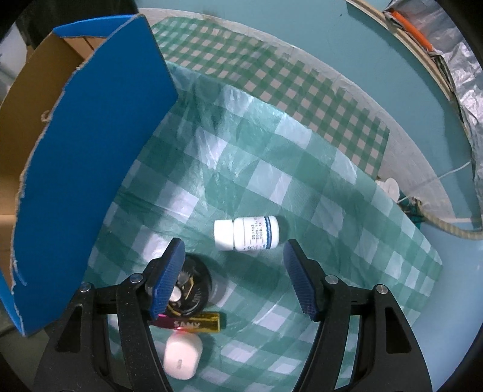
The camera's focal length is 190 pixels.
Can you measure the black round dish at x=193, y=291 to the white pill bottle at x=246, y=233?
6.3 cm

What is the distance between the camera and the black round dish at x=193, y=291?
13.0 cm

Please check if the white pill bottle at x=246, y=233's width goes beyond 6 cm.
Nope

